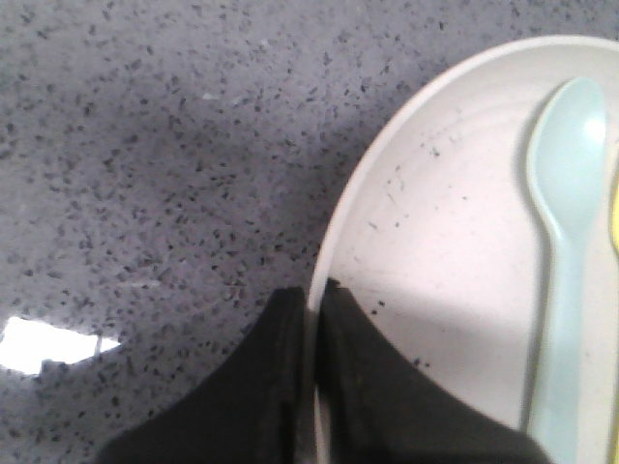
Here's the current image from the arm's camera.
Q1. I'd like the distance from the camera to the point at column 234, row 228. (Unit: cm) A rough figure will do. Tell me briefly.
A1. From the lens, the point at column 234, row 228 is about 15 centimeters away.

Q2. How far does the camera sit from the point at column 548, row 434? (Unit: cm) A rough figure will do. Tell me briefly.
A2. In this image, the depth of the point at column 548, row 434 is roughly 17 centimeters.

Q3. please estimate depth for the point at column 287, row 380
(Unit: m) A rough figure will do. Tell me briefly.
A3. Measured from the camera, the point at column 287, row 380 is 0.08 meters away.

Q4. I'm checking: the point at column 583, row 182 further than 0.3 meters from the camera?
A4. No.

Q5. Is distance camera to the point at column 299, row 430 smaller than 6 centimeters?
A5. No.

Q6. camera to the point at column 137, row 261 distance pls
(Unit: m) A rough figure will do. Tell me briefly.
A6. The distance from the camera to the point at column 137, row 261 is 0.14 meters.

